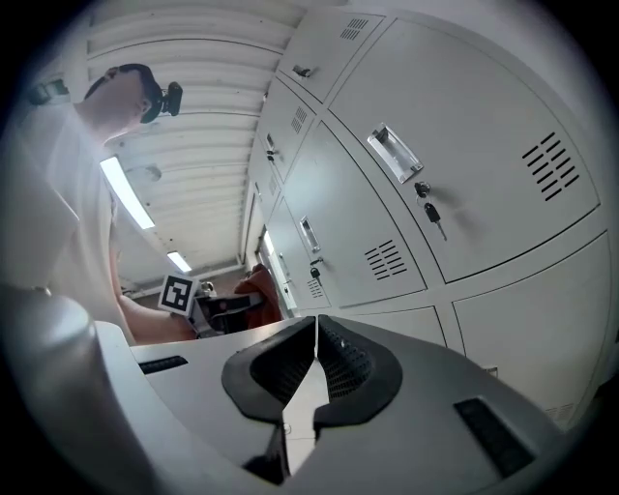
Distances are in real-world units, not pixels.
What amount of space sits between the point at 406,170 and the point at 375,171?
0.179 feet

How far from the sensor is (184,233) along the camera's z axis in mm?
2392

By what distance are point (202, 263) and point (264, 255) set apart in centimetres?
206.2

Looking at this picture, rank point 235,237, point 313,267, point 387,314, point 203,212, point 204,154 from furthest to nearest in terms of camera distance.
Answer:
point 235,237, point 203,212, point 204,154, point 313,267, point 387,314

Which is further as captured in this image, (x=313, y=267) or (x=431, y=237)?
(x=313, y=267)

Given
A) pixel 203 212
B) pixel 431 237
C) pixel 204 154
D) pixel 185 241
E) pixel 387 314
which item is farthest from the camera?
pixel 185 241

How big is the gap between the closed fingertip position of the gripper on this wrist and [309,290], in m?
0.402

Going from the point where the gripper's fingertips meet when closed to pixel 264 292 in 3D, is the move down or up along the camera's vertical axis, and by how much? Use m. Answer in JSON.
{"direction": "down", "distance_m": 0.028}

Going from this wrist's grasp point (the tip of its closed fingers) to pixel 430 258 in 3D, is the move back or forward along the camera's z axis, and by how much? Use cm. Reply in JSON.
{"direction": "forward", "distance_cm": 7.4}

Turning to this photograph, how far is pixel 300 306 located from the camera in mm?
595

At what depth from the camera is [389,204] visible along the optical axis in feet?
0.719

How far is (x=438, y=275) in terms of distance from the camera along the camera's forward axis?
0.174m

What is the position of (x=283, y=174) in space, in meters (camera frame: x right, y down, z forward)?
(-0.101, -0.249, 0.475)

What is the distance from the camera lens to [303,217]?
1.420 feet

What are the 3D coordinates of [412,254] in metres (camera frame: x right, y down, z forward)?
(0.157, 0.014, 0.204)

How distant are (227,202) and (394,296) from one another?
111.80 inches

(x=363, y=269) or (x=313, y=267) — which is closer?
(x=363, y=269)

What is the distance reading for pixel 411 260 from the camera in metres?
0.207

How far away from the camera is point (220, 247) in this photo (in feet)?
11.649

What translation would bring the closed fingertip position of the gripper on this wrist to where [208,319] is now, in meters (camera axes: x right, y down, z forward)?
(-0.162, 0.067, 0.086)

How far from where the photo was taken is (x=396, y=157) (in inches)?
7.41

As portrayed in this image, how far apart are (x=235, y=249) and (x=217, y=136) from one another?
3.323m

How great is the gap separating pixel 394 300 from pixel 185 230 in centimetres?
341.6

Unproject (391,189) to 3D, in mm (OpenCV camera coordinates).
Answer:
(126, -90, 210)

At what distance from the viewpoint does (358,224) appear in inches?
11.02

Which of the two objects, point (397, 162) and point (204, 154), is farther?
point (204, 154)

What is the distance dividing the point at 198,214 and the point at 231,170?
1088mm
